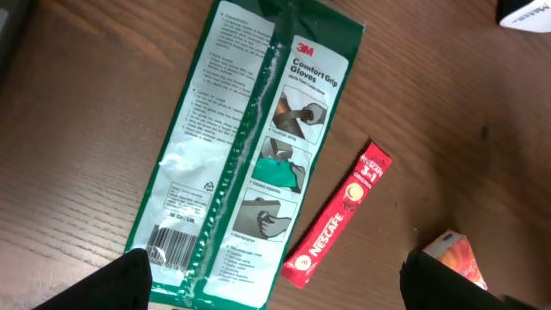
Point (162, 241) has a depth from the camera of 27 centimeters.
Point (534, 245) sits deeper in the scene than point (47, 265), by 15 centimeters.
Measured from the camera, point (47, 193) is 25 centimeters away.
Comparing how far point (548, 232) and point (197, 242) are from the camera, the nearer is point (197, 242).
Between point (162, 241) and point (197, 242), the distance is 3 centimeters.
